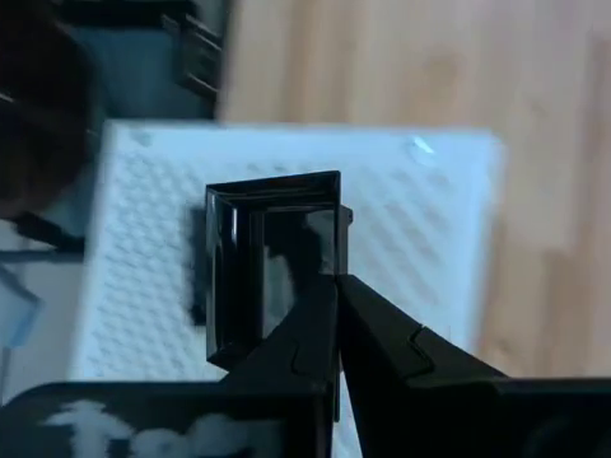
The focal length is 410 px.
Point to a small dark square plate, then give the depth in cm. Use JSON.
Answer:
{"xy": [273, 269], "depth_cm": 14.9}

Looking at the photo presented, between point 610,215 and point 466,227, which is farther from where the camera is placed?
point 610,215

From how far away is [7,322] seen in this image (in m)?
1.68

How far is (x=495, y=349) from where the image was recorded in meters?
0.30

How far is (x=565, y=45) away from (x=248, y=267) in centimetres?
29.8

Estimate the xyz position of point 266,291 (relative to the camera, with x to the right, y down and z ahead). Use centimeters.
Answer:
(-1.4, 2.3, 14.9)

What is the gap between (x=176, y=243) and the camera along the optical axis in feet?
0.79

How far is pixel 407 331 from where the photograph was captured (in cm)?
7.3

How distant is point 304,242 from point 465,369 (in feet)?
0.30

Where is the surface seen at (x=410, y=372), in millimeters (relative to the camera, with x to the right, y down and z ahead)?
(15, 21, 60)

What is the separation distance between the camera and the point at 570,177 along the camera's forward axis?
0.955ft

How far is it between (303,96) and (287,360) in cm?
35.8

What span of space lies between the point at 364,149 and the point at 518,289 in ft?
0.60

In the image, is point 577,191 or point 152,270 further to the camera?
point 577,191

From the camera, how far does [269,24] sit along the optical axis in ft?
1.36

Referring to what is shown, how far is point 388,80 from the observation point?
355 mm

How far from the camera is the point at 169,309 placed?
0.784ft
